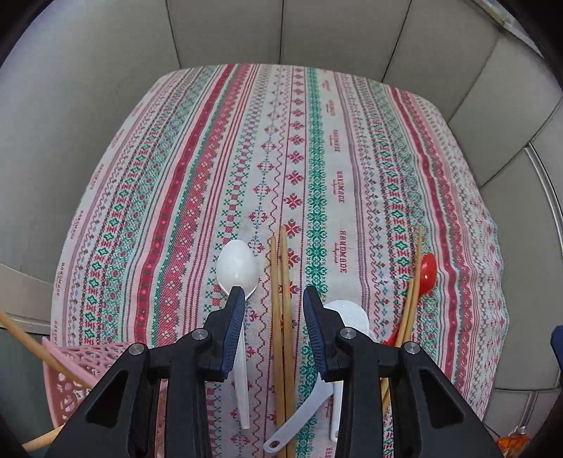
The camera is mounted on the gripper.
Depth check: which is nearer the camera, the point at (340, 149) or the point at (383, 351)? the point at (383, 351)
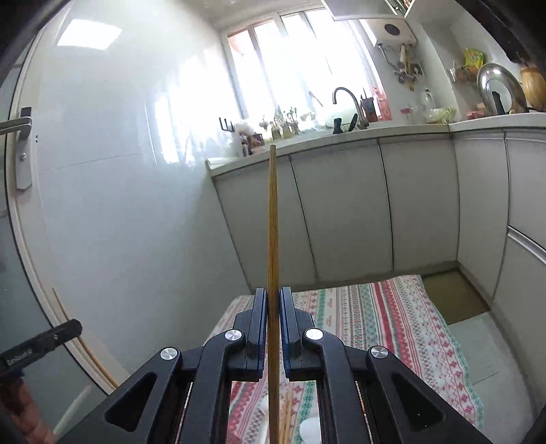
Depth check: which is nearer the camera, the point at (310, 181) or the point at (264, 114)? the point at (310, 181)
